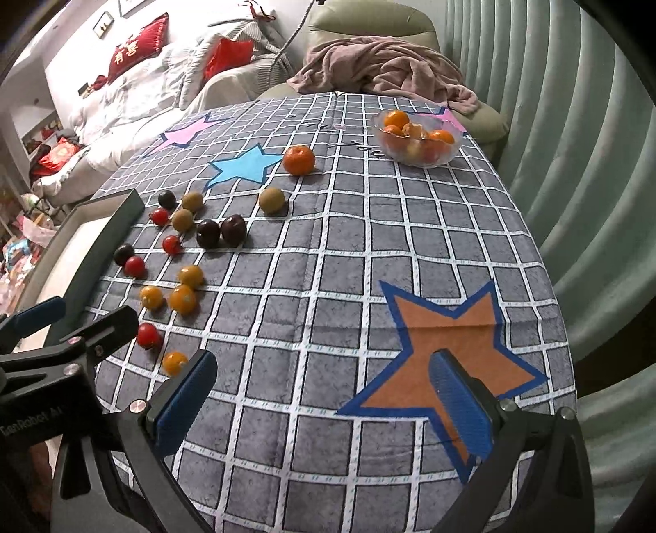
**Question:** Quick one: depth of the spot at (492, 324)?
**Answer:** Approximately 163 millimeters.

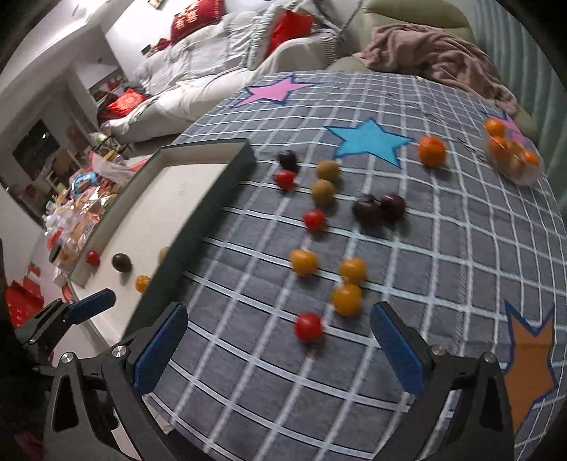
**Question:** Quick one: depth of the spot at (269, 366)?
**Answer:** Approximately 146 millimeters.

